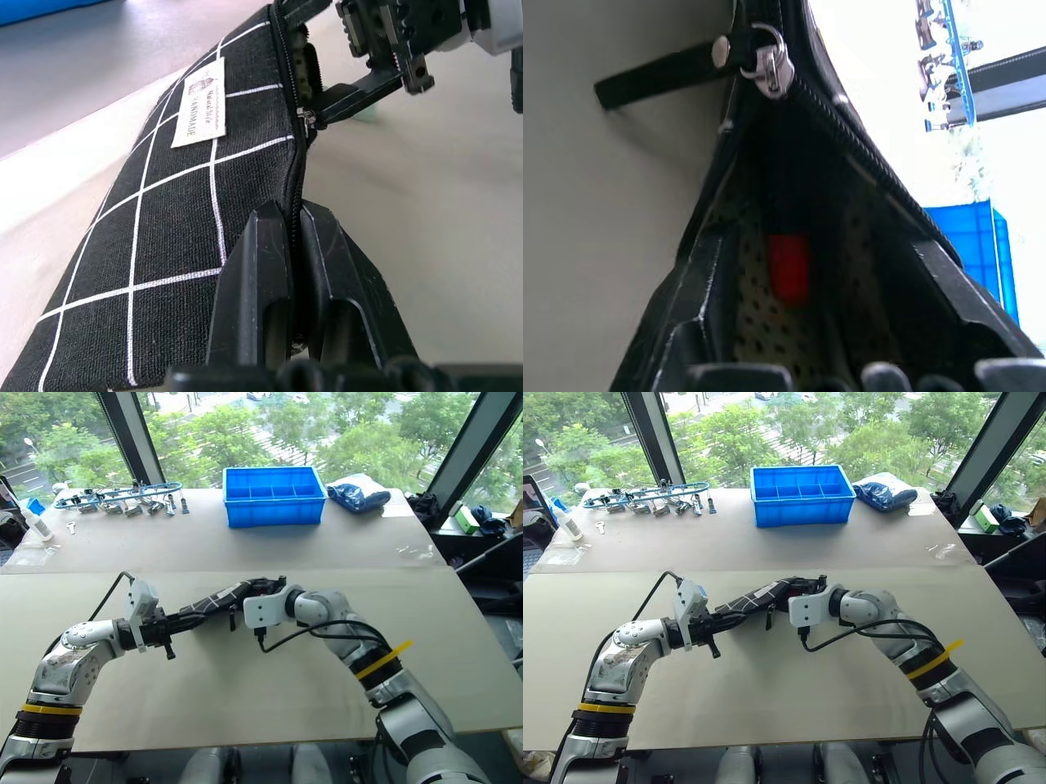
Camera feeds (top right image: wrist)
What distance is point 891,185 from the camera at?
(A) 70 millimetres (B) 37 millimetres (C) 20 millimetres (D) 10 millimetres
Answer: (A) 70 millimetres
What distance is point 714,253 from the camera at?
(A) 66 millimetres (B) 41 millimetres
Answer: (A) 66 millimetres
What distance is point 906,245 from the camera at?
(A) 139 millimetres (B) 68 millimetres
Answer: (B) 68 millimetres
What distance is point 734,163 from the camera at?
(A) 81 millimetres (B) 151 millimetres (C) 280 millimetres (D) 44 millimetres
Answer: (A) 81 millimetres
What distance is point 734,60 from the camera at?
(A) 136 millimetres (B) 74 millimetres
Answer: (B) 74 millimetres
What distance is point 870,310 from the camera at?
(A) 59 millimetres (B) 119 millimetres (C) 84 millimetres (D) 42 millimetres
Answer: (C) 84 millimetres
